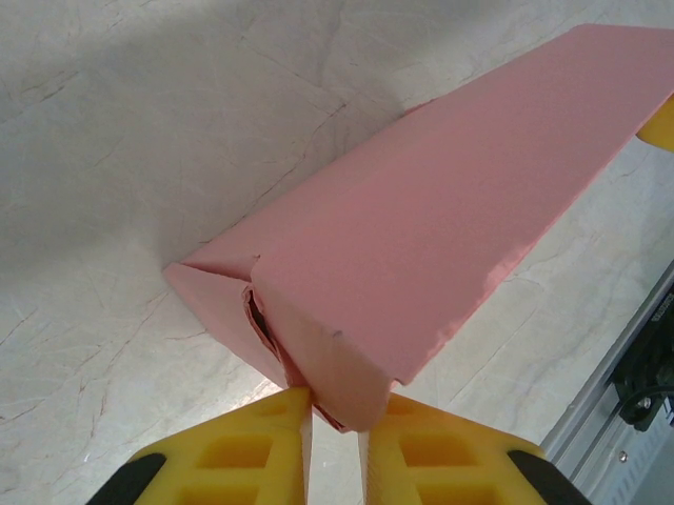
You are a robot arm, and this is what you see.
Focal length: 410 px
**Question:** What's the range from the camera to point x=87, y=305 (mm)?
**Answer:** Roughly 157 millimetres.

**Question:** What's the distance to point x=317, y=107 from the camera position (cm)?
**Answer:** Roughly 20.5 centimetres.

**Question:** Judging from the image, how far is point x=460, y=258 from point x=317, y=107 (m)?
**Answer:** Roughly 0.152 metres.

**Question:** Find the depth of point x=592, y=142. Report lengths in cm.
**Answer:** Roughly 9.6 centimetres.

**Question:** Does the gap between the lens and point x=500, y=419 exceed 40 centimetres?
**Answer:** No.

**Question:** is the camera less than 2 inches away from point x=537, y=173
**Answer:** No.

